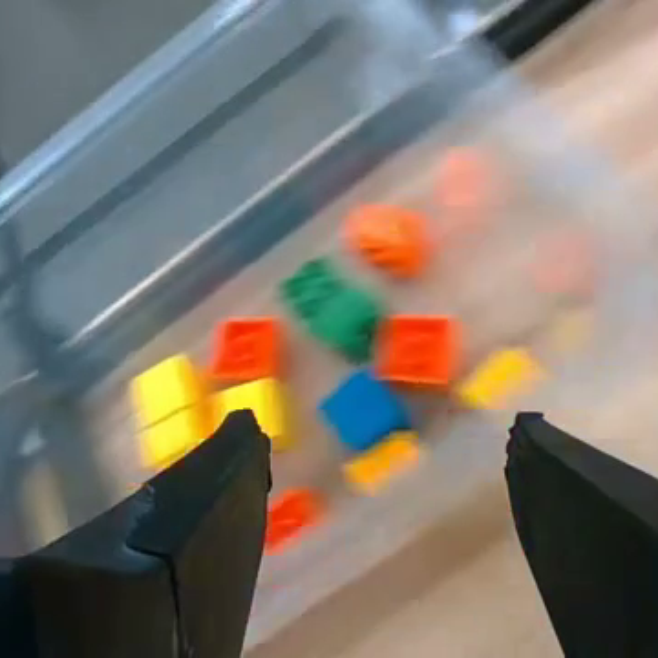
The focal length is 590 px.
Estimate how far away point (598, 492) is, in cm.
7.4
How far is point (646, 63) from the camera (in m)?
0.312
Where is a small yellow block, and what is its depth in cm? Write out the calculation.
Location: (510, 371)
Endpoints: (468, 403), (531, 356)
Span in pixels = √((531 - 468)² + (403 - 356)²) = 79 px
Real span ≈ 3.3 cm
Depth = focal length · real span / span in pixels = 590 · 3.3 / 79 = 24.6 cm
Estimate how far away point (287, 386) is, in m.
0.323
